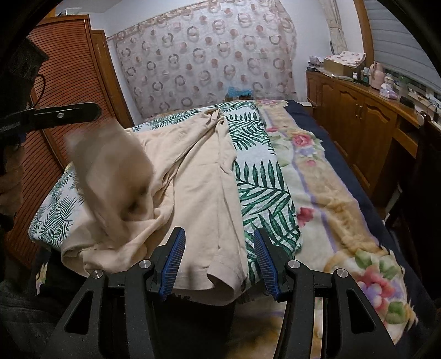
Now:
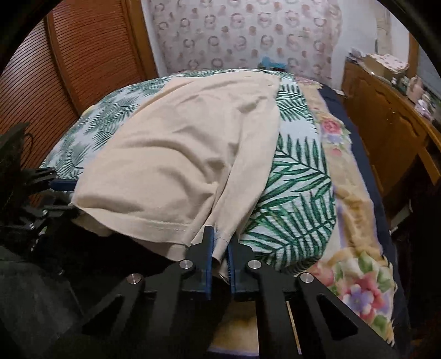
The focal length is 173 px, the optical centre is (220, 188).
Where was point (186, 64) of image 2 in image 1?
[158, 108]
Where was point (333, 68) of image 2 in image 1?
[295, 82]
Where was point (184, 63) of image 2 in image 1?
[156, 107]
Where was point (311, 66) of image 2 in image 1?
[275, 86]
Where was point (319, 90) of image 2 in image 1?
[285, 107]
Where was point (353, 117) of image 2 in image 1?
[322, 123]
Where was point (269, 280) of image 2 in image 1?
on the gripper
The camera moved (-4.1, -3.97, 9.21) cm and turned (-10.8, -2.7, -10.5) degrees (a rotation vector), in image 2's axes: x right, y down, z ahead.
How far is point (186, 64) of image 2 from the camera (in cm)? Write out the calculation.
In image 1: (158, 108)
Lens distortion: too large to triangulate
Estimated depth ≈ 179.9 cm
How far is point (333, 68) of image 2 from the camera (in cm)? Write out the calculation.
In image 1: (295, 82)
Lens distortion: too large to triangulate
Estimated depth ≈ 130.6 cm
